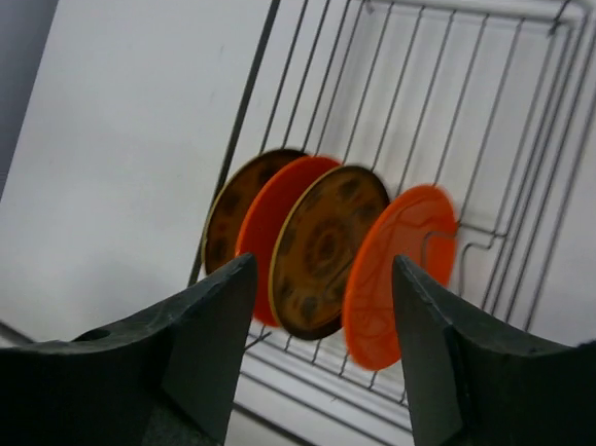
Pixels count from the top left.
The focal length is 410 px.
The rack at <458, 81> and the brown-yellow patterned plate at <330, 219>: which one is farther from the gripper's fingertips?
rack
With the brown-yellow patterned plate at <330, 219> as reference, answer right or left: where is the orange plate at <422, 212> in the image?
right
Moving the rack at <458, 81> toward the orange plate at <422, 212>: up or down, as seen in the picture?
down
